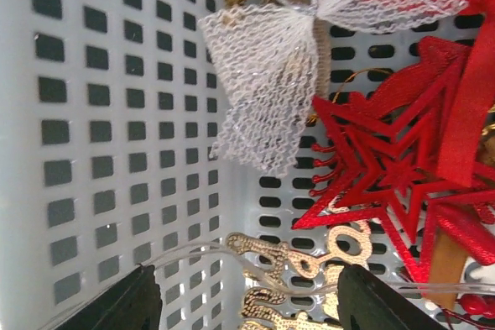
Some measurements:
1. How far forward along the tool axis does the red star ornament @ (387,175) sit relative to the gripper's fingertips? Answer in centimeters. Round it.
5 centimeters along the approach axis.
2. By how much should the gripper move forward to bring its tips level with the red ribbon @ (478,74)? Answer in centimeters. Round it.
5 centimeters or so.
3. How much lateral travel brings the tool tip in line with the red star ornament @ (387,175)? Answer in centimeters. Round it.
6 centimeters to the right to line up with the red star ornament @ (387,175).
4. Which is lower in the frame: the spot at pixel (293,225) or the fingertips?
The fingertips are lower in the frame.
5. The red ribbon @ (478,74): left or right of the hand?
Right, I think.
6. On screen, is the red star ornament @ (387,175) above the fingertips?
Yes.
